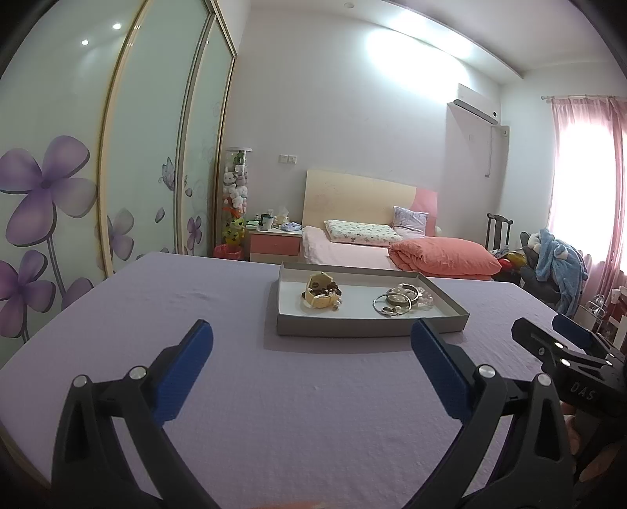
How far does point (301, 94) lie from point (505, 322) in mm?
2469

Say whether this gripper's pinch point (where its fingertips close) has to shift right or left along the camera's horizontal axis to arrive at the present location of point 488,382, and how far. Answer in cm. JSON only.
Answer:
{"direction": "right", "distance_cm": 5.5}

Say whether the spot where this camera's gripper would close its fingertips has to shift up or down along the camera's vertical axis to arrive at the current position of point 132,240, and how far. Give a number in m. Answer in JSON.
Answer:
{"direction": "up", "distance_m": 0.109}

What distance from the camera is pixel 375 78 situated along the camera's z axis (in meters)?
2.009

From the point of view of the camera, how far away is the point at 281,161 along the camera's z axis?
2.220 m

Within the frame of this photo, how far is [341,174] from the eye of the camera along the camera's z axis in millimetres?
2264

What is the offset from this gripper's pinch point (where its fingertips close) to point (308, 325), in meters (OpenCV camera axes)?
(-0.005, 0.058, 0.184)

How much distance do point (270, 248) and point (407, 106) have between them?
2128 millimetres

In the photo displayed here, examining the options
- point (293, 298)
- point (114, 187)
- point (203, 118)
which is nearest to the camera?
point (293, 298)

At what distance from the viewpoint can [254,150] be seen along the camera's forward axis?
2.159m

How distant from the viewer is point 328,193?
229.5 cm

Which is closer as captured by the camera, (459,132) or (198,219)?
(198,219)

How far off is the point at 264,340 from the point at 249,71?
262.5 cm

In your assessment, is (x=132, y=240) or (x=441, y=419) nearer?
(x=441, y=419)

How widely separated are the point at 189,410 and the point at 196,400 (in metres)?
0.015

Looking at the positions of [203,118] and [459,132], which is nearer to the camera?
[203,118]

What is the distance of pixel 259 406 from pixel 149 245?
1255mm

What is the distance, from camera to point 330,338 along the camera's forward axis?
0.325 meters

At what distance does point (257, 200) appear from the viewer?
7.567 feet

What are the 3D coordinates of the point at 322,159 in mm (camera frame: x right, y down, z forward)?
(98, -958, 2255)

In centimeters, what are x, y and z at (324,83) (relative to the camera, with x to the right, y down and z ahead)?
(12.1, -176.3, 200.4)

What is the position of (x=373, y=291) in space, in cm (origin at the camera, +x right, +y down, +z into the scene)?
(12.6, 7.5, 48.7)

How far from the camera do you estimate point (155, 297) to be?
1.140ft

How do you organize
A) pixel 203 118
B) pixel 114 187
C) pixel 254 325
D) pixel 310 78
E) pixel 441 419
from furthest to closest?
1. pixel 310 78
2. pixel 203 118
3. pixel 114 187
4. pixel 254 325
5. pixel 441 419

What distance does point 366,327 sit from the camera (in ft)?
1.064

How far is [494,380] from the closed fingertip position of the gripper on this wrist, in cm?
9.8

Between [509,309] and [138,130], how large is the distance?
154.7cm
